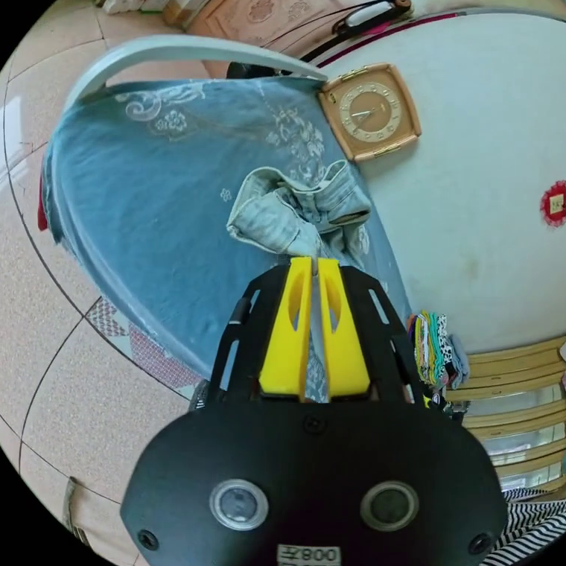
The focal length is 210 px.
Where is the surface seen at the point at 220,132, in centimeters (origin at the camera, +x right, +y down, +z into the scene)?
(-15.3, -33.3, 39.1)

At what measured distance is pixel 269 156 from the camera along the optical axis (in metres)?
0.510

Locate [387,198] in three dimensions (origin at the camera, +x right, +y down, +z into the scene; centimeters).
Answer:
(62.2, -50.8, 109.1)

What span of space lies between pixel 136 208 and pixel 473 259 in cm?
169.6

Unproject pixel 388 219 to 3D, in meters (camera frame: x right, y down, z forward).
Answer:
(0.666, -0.403, 1.182)

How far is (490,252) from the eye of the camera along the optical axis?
36.69 inches

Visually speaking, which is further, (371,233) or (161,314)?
(371,233)

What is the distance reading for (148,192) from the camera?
285 mm

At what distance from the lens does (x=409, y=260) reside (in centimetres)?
130.2

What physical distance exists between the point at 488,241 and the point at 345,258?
43.94 inches

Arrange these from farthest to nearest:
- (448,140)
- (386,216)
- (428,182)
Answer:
1. (386,216)
2. (428,182)
3. (448,140)

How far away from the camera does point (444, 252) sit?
1.127 meters

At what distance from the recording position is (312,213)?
0.485 m

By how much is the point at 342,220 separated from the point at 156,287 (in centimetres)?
43.2

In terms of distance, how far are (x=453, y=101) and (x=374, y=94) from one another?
419mm

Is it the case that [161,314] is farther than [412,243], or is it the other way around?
[412,243]

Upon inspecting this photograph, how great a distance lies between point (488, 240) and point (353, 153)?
3.389 feet

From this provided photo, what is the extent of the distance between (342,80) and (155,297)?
1133 mm

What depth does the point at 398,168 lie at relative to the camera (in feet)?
3.084

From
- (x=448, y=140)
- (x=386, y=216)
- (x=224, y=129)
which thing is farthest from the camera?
(x=386, y=216)

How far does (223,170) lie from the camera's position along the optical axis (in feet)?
1.303

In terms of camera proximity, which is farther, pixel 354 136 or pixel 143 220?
pixel 354 136

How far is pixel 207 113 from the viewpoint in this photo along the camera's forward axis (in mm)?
362
